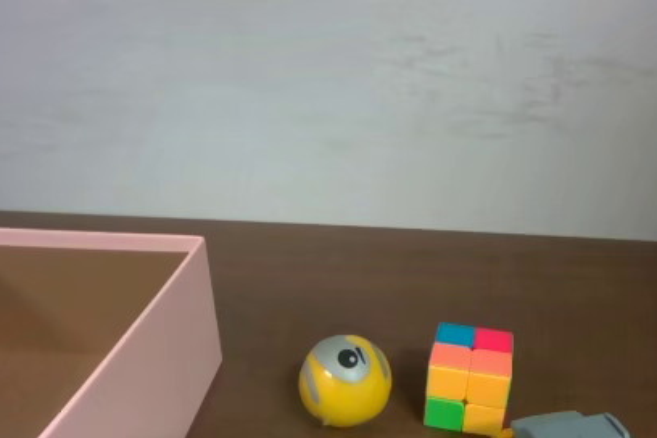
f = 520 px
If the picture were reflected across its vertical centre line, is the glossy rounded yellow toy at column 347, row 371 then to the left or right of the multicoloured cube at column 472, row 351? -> Right.
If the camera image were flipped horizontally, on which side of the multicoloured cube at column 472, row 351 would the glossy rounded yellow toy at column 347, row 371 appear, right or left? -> Right.
